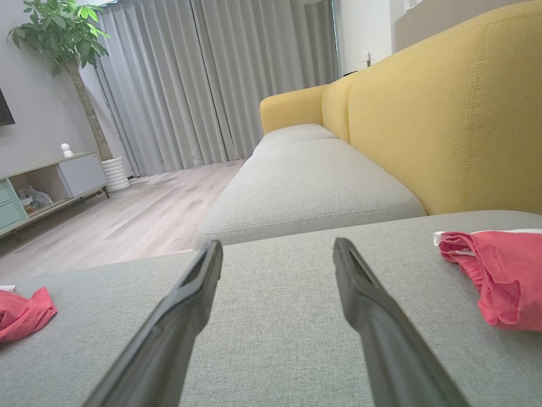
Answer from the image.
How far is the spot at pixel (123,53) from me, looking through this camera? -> 3.504 m.
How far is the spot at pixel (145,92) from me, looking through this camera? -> 3.623 m.
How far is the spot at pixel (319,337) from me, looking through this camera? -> 0.236 m.
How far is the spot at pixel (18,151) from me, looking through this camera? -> 2.417 m.
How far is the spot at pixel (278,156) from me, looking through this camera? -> 1.212 m.
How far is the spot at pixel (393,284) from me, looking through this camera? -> 0.285 m.
